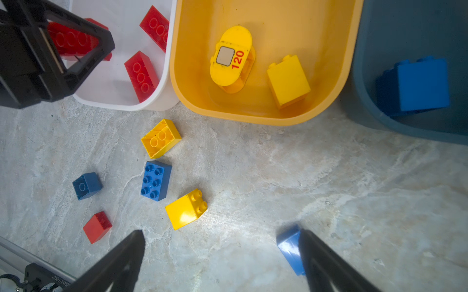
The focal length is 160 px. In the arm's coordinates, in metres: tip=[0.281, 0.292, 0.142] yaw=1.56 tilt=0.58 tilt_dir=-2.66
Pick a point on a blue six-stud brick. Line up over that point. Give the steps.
Blue six-stud brick: at (155, 181)
Going straight down, the gripper lands at: (249, 190)
Error right in the picture ≈ -0.126 m
Error up in the picture ≈ 0.010 m
Picture right, in the arm's axes = (cos(yaw), sin(yaw)) = (cos(1.56), sin(1.56)) = (0.011, 1.000)
Picture up, in the arm's axes = (-sin(yaw), cos(yaw)) = (-1.000, 0.011)
Move = error right · picture right + error up · picture up = -0.126 · (0.011, 1.000) + 0.010 · (-1.000, 0.011) = (-0.011, -0.126) m
Goal = tip + move = (0.281, 0.292) + (-0.011, -0.126) = (0.270, 0.166) m
Length of the move = √((-0.011)² + (-0.126)²) = 0.126 m
Already lined up (within 0.02 m)? 0.126 ≥ 0.02, so no
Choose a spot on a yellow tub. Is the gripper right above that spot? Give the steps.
Yellow tub: at (279, 20)
Going straight down, the gripper lands at: (249, 190)
Error right in the picture ≈ 0.041 m
Error up in the picture ≈ 0.198 m
Picture right, in the arm's axes = (cos(yaw), sin(yaw)) = (cos(1.56), sin(1.56)) = (0.011, 1.000)
Picture up, in the arm's axes = (-sin(yaw), cos(yaw)) = (-1.000, 0.011)
Move = error right · picture right + error up · picture up = 0.041 · (0.011, 1.000) + 0.198 · (-1.000, 0.011) = (-0.198, 0.043) m
Goal = tip + move = (0.281, 0.292) + (-0.198, 0.043) = (0.083, 0.335) m
Length of the move = √((-0.198)² + 0.043²) = 0.203 m
Lined up (within 0.02 m)? 0.203 ≥ 0.02, so no
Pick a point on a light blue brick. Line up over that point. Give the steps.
Light blue brick: at (289, 249)
Going straight down, the gripper lands at: (249, 190)
Error right in the picture ≈ 0.047 m
Error up in the picture ≈ -0.057 m
Picture right, in the arm's axes = (cos(yaw), sin(yaw)) = (cos(1.56), sin(1.56)) = (0.011, 1.000)
Picture up, in the arm's axes = (-sin(yaw), cos(yaw)) = (-1.000, 0.011)
Move = error right · picture right + error up · picture up = 0.047 · (0.011, 1.000) + (-0.057) · (-1.000, 0.011) = (0.058, 0.046) m
Goal = tip + move = (0.281, 0.292) + (0.058, 0.046) = (0.339, 0.338) m
Length of the move = √(0.058² + 0.046²) = 0.074 m
Already lined up (within 0.02 m)? 0.074 ≥ 0.02, so no
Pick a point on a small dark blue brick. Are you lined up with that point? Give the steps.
Small dark blue brick: at (87, 185)
Going straight down, the gripper lands at: (249, 190)
Error right in the picture ≈ -0.260 m
Error up in the picture ≈ -0.003 m
Picture right, in the arm's axes = (cos(yaw), sin(yaw)) = (cos(1.56), sin(1.56)) = (0.011, 1.000)
Picture up, in the arm's axes = (-sin(yaw), cos(yaw)) = (-1.000, 0.011)
Move = error right · picture right + error up · picture up = -0.260 · (0.011, 1.000) + (-0.003) · (-1.000, 0.011) = (0.000, -0.260) m
Goal = tip + move = (0.281, 0.292) + (0.000, -0.260) = (0.281, 0.032) m
Length of the move = √(0.000² + (-0.260)²) = 0.260 m
Lined up (within 0.02 m)? 0.260 ≥ 0.02, so no
